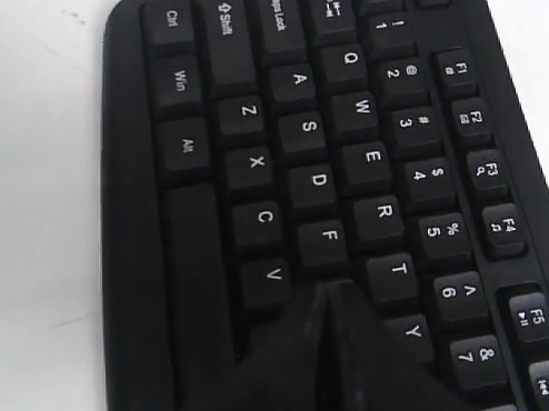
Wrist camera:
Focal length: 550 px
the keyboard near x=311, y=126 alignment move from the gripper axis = 0.3 cm left and 3.3 cm up.
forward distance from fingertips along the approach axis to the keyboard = 7.9 cm.
